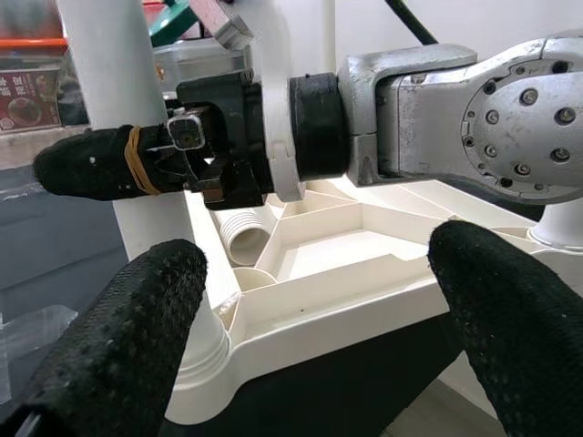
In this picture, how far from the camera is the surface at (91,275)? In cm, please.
38 centimetres.
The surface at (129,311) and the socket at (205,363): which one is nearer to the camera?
The surface at (129,311).
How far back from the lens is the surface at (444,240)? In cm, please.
9 centimetres.
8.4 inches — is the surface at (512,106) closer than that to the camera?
Yes.
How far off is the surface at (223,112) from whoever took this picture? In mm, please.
140 millimetres.
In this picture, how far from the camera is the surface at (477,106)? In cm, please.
12 centimetres.
